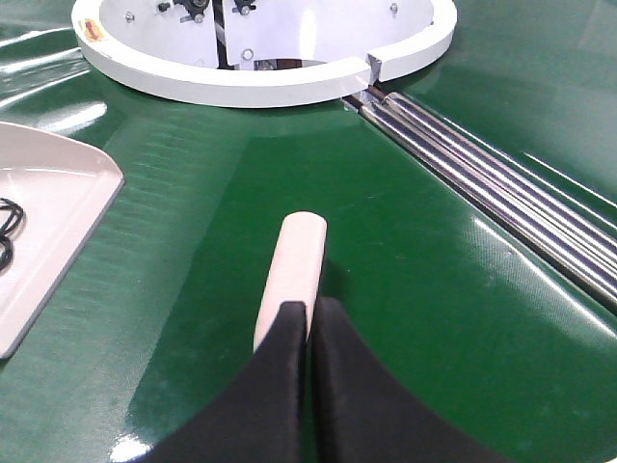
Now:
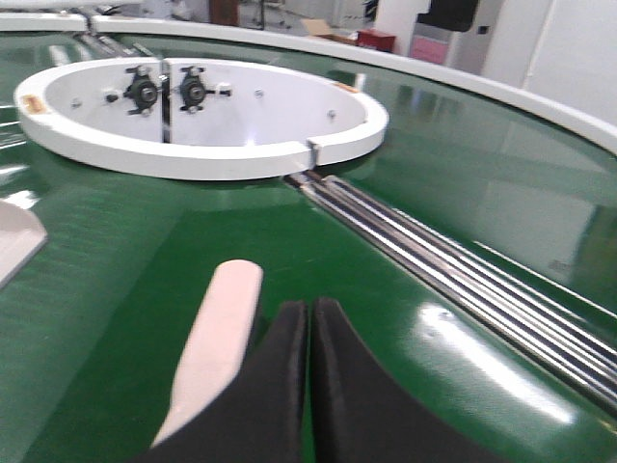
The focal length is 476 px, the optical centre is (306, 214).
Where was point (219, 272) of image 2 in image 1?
[285, 225]
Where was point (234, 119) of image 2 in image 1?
[289, 18]
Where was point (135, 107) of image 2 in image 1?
[187, 13]
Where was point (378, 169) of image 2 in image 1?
[445, 79]
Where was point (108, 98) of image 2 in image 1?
[160, 7]
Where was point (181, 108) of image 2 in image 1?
[233, 9]
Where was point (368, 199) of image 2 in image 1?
[434, 119]
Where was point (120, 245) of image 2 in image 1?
[191, 184]
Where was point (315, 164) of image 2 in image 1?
[377, 79]
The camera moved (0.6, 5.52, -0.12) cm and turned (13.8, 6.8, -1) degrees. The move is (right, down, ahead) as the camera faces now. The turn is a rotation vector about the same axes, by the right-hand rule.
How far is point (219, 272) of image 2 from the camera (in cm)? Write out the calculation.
Match in image 1: (285, 225)
Lens distortion: small
Corrected for the turn = (285, 225) rotated by (-13.8, -6.8, 1) degrees = (225, 343)
Parallax in y = 343 - 272 = 71 px
Pixels from centre = 343 - 214 = 129 px
Depth = (focal length · move down - pixels from centre · move ahead) / parallax = (476 · 5.52 - 129 · (-0.12)) / 71 = (2627.52 - (-15.48)) / 71 = 2643 / 71 = 37.2 cm
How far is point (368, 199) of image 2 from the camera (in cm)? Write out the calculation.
Match in image 1: (434, 119)
Lens distortion: small
Corrected for the turn = (434, 119) rotated by (-13.8, -6.8, 1) degrees = (374, 238)
Parallax in y = 238 - 199 = 39 px
Pixels from centre = 238 - 214 = 24 px
Depth = (focal length · move down - pixels from centre · move ahead) / parallax = (476 · 5.52 - 24 · (-0.12)) / 39 = (2627.52 - (-2.88)) / 39 = 2630.4 / 39 = 67.4 cm
